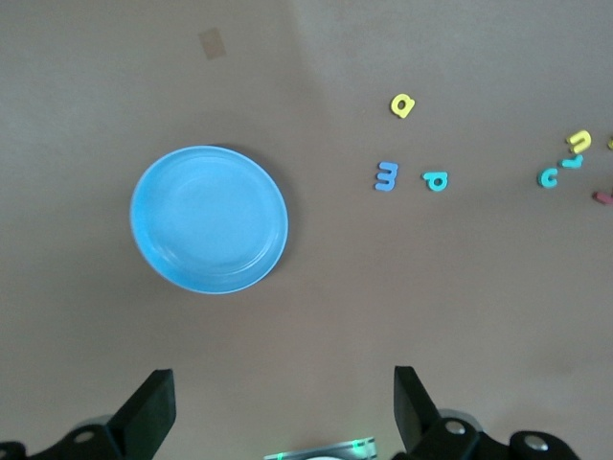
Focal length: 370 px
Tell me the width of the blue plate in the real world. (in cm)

19.6cm

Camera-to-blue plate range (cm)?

48.7cm

